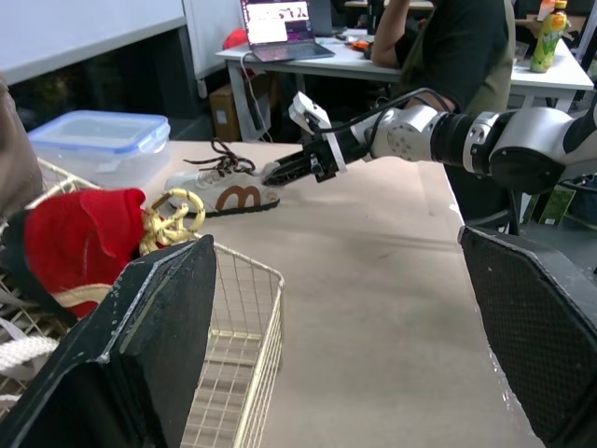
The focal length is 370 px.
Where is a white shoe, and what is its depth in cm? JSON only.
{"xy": [229, 187], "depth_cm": 48.5}
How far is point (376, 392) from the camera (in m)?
0.294
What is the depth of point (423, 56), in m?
0.856
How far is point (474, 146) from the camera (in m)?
0.367
